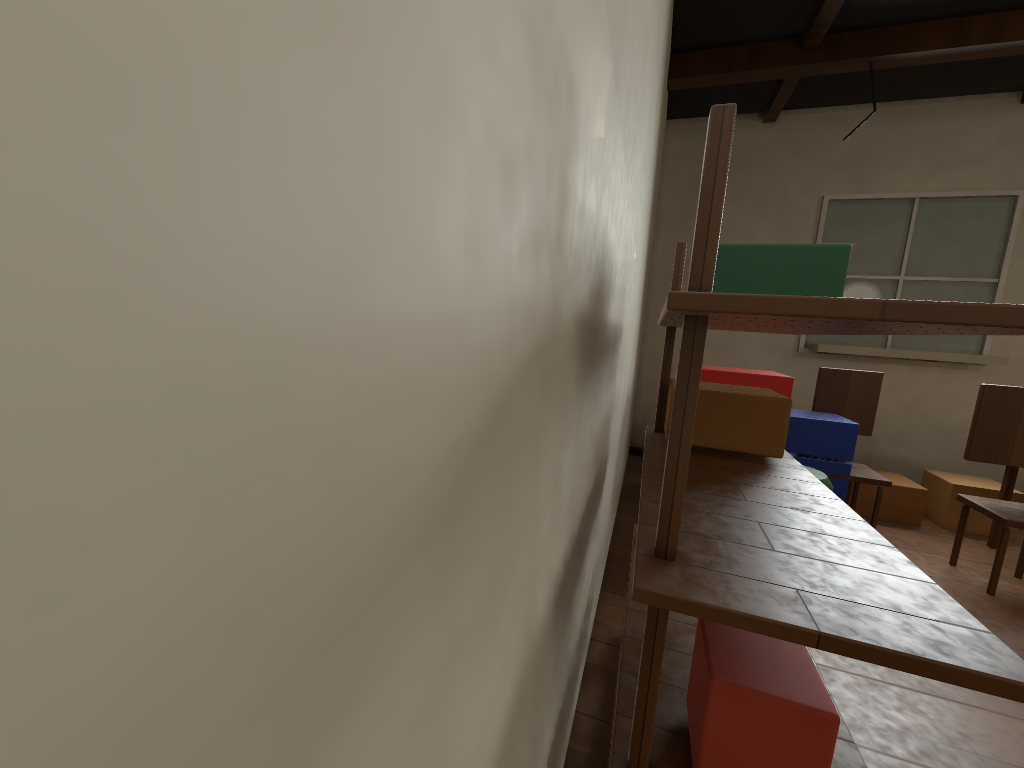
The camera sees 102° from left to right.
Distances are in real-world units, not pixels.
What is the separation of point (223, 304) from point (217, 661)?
12.2 centimetres

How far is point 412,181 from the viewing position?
0.221 meters

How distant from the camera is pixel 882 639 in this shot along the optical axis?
2.054 ft

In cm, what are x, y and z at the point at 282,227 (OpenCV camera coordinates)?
(-8.3, -5.6, 14.9)

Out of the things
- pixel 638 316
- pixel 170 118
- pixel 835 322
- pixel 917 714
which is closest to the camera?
pixel 170 118

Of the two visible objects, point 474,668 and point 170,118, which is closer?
point 170,118

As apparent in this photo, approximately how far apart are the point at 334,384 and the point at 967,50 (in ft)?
16.642

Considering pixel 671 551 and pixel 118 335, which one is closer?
pixel 118 335

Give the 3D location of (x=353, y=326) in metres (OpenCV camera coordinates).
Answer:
(-0.073, -0.026, 0.190)

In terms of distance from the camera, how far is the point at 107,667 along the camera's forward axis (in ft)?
0.370

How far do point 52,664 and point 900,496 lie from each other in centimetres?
508.3

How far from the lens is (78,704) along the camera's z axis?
108 mm

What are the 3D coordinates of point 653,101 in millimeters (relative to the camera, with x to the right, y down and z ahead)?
(721, -1439, 2113)

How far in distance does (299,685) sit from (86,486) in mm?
134

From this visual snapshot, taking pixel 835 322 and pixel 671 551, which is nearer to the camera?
pixel 835 322

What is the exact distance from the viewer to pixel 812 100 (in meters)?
4.183

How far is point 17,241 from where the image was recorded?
88 mm

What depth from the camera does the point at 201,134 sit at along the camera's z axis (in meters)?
0.120

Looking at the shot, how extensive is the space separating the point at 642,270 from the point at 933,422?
3789 mm

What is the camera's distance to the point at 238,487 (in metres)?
0.144

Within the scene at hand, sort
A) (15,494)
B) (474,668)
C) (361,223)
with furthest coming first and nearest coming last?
(474,668), (361,223), (15,494)

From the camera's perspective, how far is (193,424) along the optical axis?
0.418 ft

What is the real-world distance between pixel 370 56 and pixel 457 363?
17.4cm
